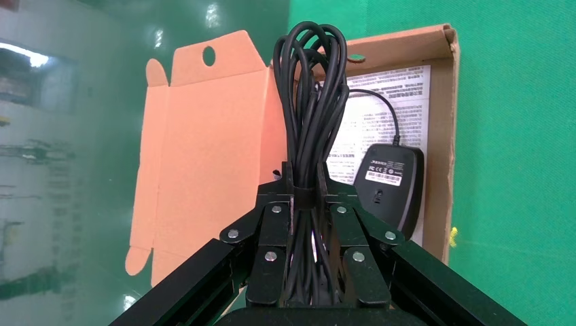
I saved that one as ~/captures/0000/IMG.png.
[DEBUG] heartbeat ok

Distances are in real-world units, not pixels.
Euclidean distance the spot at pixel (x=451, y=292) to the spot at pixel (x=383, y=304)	2.1 cm
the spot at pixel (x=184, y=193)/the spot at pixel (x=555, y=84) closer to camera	the spot at pixel (x=555, y=84)
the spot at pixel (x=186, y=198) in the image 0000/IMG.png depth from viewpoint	41.1 cm
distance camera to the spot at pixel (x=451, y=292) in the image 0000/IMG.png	8.3 cm
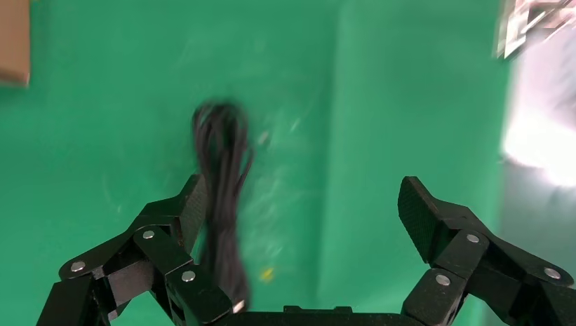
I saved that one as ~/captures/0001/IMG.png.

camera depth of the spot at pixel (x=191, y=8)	22.6 cm
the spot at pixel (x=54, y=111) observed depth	23.4 cm
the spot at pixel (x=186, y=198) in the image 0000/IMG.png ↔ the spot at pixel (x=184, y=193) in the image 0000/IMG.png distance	0.7 cm
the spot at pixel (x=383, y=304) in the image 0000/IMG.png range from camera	7.9 cm
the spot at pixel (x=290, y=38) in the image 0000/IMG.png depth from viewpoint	14.9 cm
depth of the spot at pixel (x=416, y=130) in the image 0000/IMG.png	25.3 cm
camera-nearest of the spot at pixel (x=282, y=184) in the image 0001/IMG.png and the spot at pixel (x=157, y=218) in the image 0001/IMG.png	the spot at pixel (x=157, y=218) in the image 0001/IMG.png
